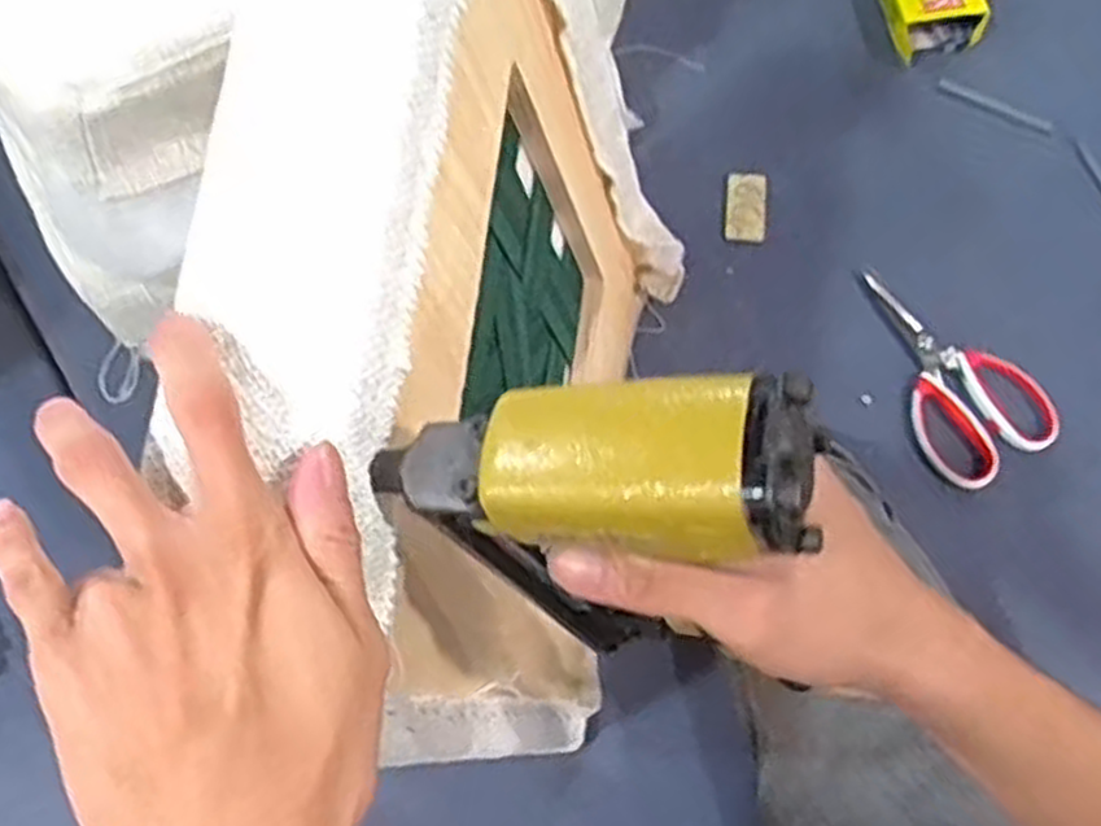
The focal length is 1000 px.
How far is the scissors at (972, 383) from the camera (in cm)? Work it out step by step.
Edges: (860, 271), (989, 486)
Actual size across the view ≈ 19.6 cm
Size in the image = sqrt((989 - 860)^2 + (486 - 271)^2) = 251 px
Distance from the camera = focal length * actual size / size in the image = 1000 * 19.6 / 251 = 78.1 cm
